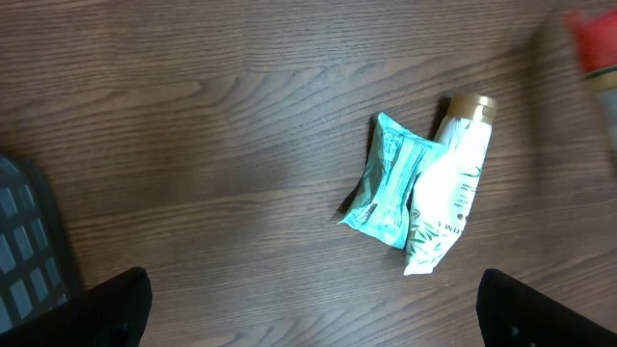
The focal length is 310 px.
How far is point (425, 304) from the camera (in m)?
0.40
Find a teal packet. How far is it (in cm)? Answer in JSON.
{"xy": [401, 154], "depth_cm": 32.3}
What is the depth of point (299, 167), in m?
0.35
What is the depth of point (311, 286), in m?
0.37
